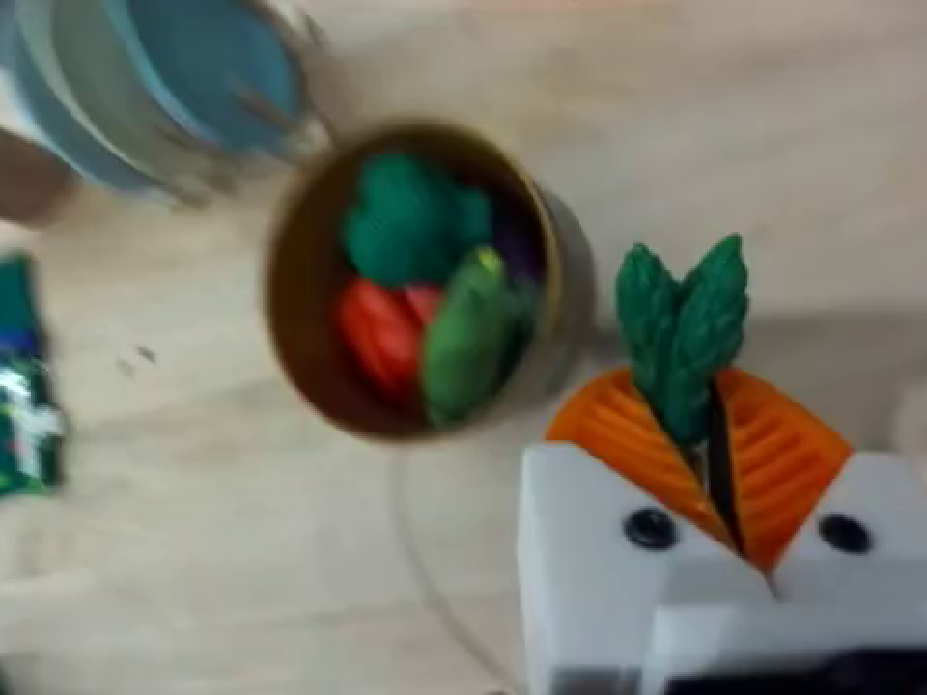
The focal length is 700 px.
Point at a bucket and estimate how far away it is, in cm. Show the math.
Position in the image: (309, 273)
Edges: (269, 328), (580, 228)
Size in the image = √((580 − 269)² + (328 − 228)²) = 327 px
True size ≈ 16.9 cm
Distance = focal length × true size ÷ size in the image = 700 × 16.9 ÷ 327 = 36.2 cm
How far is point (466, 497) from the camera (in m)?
0.389
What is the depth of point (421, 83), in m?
0.415
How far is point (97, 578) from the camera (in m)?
0.458
